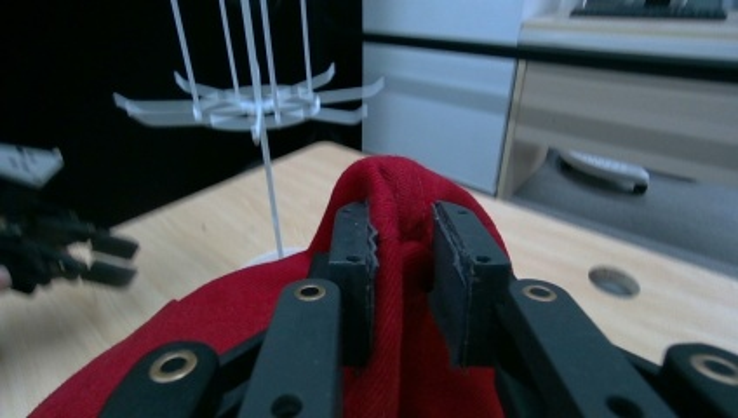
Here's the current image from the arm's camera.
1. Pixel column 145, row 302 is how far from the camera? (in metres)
approximately 0.41 metres
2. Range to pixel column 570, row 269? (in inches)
approximately 17 inches
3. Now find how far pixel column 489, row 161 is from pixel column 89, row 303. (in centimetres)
approximately 139 centimetres
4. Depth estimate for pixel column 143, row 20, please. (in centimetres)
approximately 110 centimetres
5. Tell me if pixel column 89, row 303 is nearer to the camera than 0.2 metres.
no
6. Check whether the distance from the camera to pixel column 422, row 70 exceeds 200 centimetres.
no
